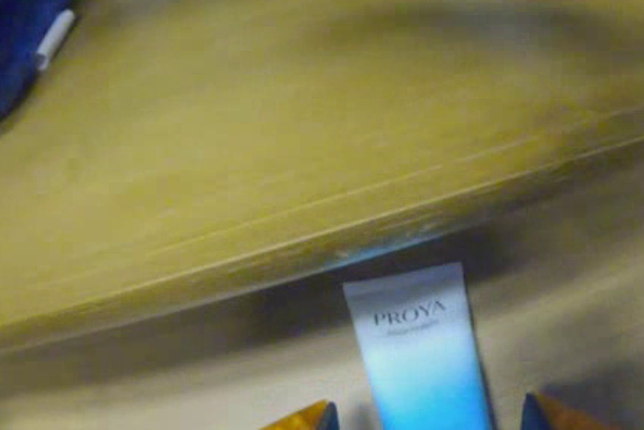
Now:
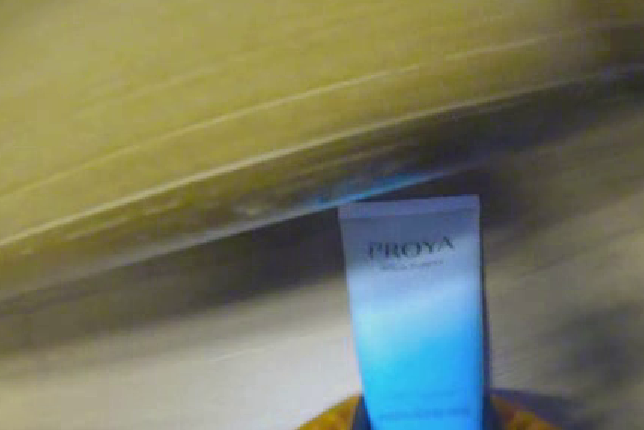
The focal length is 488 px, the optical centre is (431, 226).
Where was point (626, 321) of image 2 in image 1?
[618, 348]
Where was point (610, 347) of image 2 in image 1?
[604, 371]
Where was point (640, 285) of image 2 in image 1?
[629, 316]
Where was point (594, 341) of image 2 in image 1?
[589, 366]
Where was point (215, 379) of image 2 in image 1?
[262, 407]
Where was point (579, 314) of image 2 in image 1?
[575, 343]
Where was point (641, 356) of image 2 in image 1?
[633, 378]
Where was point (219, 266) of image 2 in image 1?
[265, 310]
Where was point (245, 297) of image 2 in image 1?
[288, 336]
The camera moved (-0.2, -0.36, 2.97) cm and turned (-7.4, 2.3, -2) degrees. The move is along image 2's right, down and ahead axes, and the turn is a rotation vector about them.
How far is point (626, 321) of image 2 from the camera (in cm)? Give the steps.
Same point in image 1: (618, 348)
Lens distortion: too large to triangulate
Estimated depth ≈ 15.1 cm
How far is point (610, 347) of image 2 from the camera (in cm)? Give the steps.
Same point in image 1: (604, 371)
Lens distortion: too large to triangulate
Estimated depth ≈ 14.9 cm
